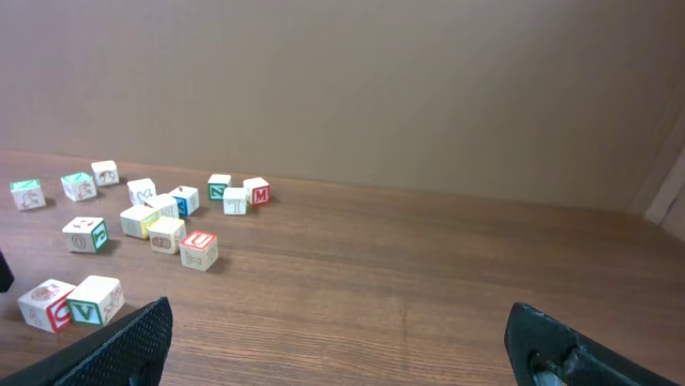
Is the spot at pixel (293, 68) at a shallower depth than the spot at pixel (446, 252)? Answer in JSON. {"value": false}
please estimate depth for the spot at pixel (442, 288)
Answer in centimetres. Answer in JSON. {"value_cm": 39.6}
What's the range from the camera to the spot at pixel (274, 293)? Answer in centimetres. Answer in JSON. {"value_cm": 36.7}
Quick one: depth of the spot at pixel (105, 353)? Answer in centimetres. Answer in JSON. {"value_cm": 6.8}
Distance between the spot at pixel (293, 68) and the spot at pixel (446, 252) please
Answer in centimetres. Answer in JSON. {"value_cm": 36.6}
